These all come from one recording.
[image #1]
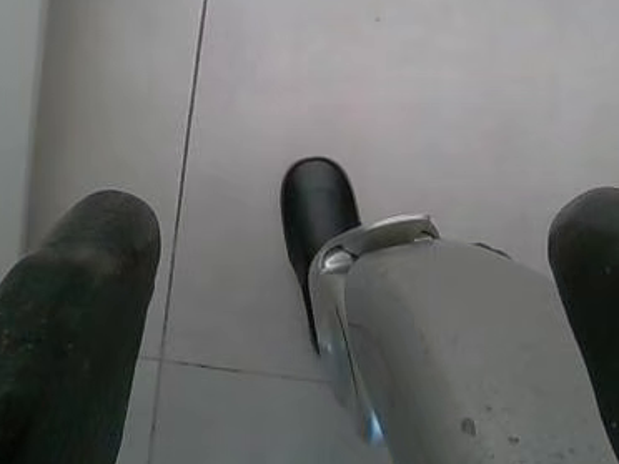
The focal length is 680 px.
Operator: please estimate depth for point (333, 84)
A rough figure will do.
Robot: 61 cm
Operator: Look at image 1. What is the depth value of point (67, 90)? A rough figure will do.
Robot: 60 cm
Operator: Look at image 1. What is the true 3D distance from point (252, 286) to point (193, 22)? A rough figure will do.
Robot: 25 cm
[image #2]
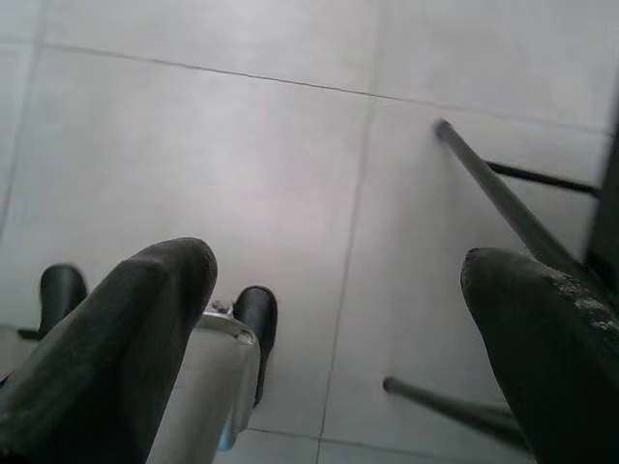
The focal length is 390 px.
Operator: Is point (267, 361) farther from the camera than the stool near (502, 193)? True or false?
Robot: true
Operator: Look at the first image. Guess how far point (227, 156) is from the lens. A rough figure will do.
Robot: 62 cm
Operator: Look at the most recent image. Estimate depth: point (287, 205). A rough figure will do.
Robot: 64 cm
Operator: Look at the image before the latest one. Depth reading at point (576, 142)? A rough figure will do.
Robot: 63 cm
